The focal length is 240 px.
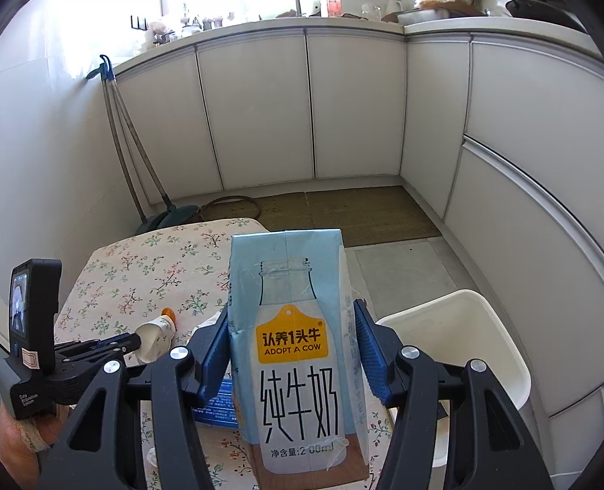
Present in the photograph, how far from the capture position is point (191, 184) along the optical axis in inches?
37.98

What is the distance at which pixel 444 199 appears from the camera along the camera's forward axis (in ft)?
2.34

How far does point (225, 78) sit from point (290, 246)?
89.4 centimetres

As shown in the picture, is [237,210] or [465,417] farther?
[237,210]

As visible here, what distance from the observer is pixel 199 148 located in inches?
34.04

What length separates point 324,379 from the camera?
0.265 feet

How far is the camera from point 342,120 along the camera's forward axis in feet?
2.82

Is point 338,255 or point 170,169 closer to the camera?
point 338,255

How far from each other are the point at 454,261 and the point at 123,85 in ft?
4.68

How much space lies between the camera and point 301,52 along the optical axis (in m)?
0.67

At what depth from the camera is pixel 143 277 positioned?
0.38 meters

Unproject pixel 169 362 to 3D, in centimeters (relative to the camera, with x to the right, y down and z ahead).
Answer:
(-4.4, 3.9, 6.5)

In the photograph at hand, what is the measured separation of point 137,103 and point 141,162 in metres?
0.27

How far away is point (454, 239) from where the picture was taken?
730 millimetres

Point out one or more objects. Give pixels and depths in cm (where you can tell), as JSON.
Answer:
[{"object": "white bin", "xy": [508, 340]}, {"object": "pale blue milk carton", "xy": [296, 340], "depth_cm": 8.7}]

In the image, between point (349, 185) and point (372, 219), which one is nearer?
point (372, 219)

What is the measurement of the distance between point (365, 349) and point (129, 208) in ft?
3.47

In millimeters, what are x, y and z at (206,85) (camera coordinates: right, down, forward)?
(-348, -591, 702)
